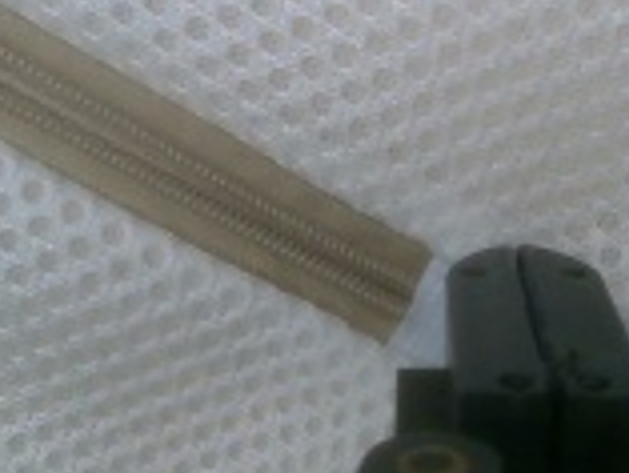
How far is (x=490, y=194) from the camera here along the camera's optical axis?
0.10m

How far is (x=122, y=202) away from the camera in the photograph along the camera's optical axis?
0.11 m

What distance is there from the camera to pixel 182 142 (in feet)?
0.38

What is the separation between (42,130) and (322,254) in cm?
3.8

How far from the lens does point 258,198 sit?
0.12 metres

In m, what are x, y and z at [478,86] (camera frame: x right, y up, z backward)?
(0.020, 0.019, -0.107)

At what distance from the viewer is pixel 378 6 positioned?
0.367 ft

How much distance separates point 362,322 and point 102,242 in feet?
0.10

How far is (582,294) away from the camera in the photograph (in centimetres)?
8.0

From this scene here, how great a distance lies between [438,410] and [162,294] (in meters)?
0.04

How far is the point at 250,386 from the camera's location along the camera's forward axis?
10.4cm

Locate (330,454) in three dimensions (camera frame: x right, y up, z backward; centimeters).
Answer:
(0.2, -2.5, -10.1)

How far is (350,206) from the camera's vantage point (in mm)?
112

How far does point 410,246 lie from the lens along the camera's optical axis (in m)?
0.10

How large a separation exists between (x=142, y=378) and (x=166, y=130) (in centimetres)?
3.2

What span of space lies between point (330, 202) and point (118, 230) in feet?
0.09

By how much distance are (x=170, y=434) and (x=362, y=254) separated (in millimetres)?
31

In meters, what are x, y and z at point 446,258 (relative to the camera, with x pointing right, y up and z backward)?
(0.015, -0.003, -0.097)
